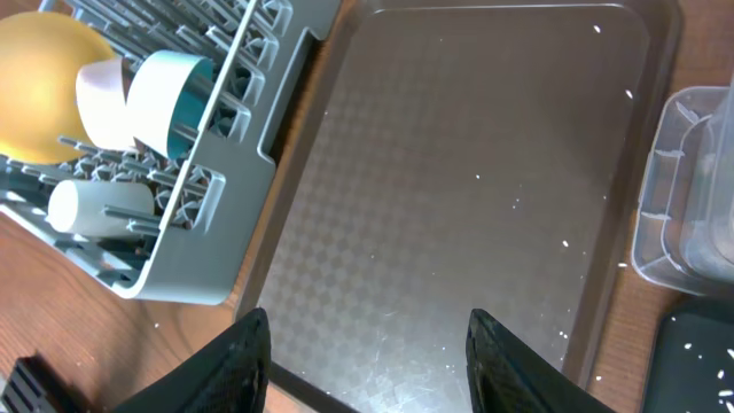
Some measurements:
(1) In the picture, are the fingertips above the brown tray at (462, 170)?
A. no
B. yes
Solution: A. no
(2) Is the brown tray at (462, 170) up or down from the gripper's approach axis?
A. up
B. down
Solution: B. down
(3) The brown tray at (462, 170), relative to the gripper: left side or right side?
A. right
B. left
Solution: A. right
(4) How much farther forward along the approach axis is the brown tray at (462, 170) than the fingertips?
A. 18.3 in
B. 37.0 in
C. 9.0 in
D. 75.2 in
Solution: C. 9.0 in
